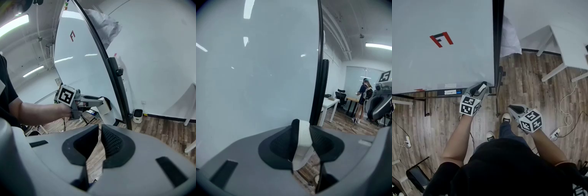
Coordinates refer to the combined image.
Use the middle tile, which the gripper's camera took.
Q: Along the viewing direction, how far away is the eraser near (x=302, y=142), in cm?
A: 8.9 cm
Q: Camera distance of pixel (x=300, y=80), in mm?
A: 111 mm
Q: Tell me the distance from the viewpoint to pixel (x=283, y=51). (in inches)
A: 3.0 in
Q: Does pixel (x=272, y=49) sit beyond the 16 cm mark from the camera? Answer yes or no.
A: no
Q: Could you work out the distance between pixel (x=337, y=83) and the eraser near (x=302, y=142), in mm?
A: 3187 mm
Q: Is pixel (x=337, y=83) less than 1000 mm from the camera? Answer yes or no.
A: no
